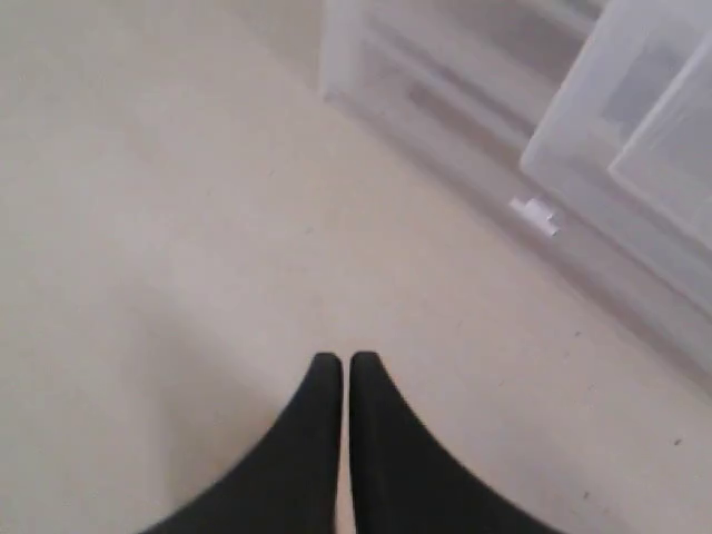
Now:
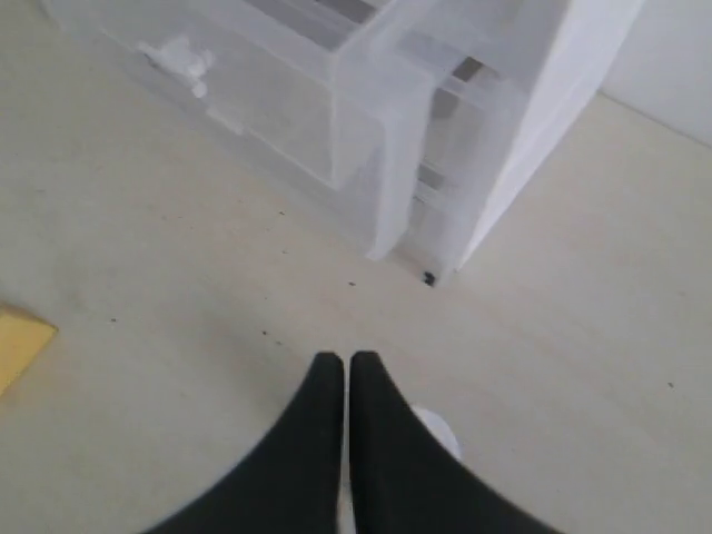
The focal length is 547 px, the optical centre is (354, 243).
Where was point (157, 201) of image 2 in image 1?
[430, 298]
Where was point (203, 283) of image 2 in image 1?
[499, 416]
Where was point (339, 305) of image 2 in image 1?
[664, 469]
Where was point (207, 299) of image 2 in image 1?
[508, 441]
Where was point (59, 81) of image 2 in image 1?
[303, 129]
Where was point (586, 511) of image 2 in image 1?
out of view
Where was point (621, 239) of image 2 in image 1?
out of view
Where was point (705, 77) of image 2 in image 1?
out of view
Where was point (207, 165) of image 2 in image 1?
[478, 256]
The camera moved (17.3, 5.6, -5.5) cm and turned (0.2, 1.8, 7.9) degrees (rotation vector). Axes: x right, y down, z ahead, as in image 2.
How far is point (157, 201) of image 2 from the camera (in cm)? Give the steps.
Same point in image 1: (430, 298)
Lens distortion: small
Without the rotation = (430, 298) rotated by (-0.2, -1.8, -7.9) degrees = (420, 290)
Parallax in x = 420 - 157 = 263 px
Pixels from centre = 420 - 354 = 66 px
Depth = (focal length * move right - pixels from centre * move ahead) / parallax = (547 * 17.3 - 66 * (-5.5)) / 263 = (9463.1 - (-363)) / 263 = 9826.1 / 263 = 37.4 cm
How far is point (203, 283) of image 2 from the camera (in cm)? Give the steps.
Same point in image 1: (499, 416)
Lens distortion: small
Without the rotation = (499, 416) rotated by (-0.2, -1.8, -7.9) degrees = (503, 396)
Parallax in x = 503 - 203 = 300 px
Pixels from centre = 503 - 354 = 149 px
Depth = (focal length * move right - pixels from centre * move ahead) / parallax = (547 * 17.3 - 149 * (-5.5)) / 300 = (9463.1 - (-819.5)) / 300 = 10282.6 / 300 = 34.3 cm
